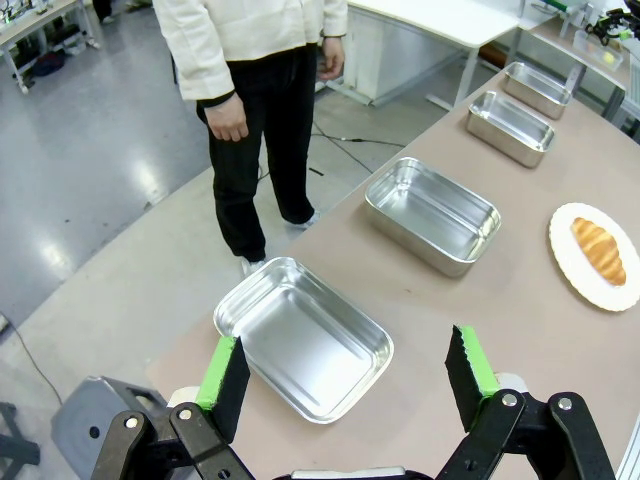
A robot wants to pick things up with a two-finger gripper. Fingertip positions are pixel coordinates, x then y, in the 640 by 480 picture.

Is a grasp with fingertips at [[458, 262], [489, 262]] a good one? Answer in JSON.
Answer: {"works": false, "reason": "off_balance"}

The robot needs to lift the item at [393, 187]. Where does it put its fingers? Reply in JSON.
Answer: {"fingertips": [[357, 188], [394, 200]]}

